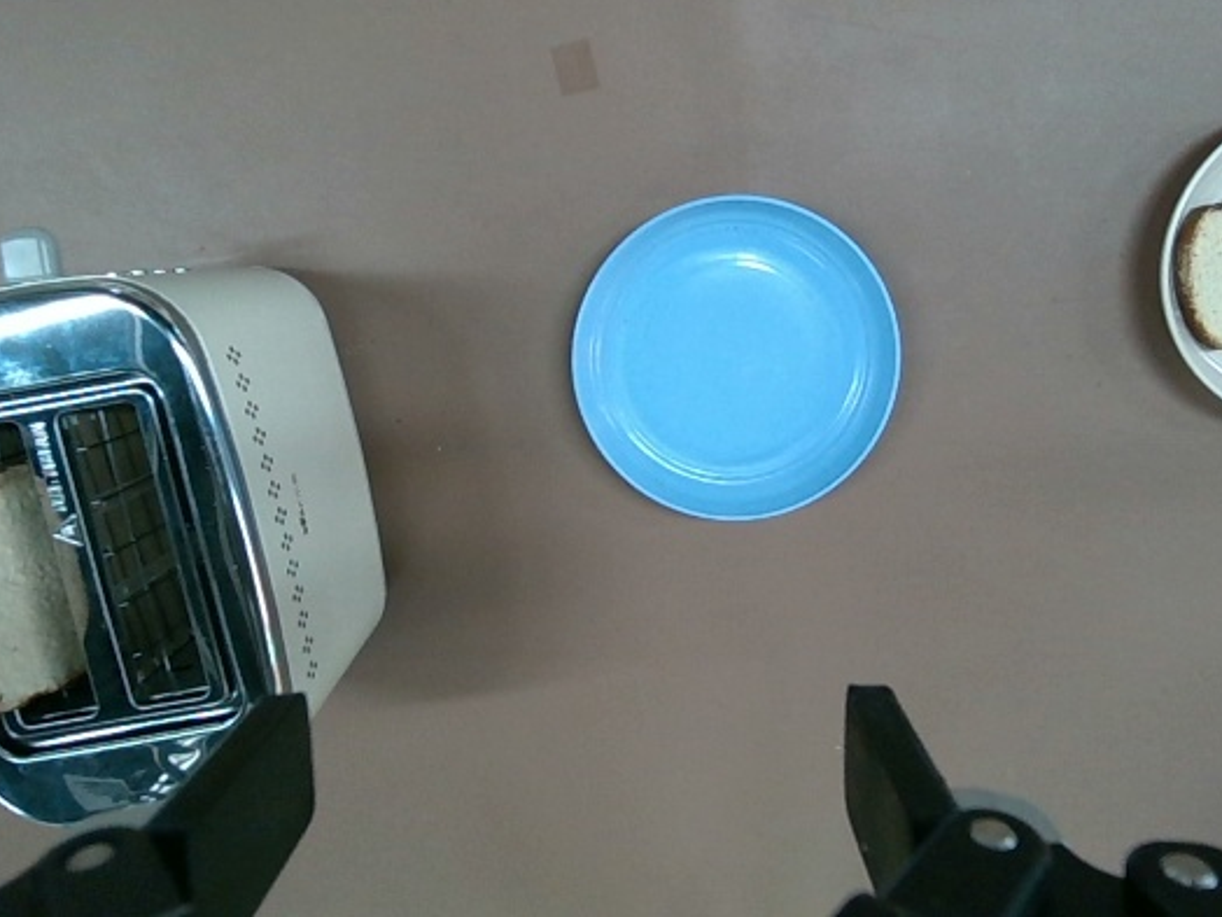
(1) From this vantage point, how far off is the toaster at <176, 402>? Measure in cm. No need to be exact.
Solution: Close to 39 cm.
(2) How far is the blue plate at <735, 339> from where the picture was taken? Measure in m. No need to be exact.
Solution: It's about 0.56 m away.
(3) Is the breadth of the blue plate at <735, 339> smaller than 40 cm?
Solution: yes
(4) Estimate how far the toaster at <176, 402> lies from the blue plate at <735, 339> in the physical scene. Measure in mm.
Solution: They're about 312 mm apart.
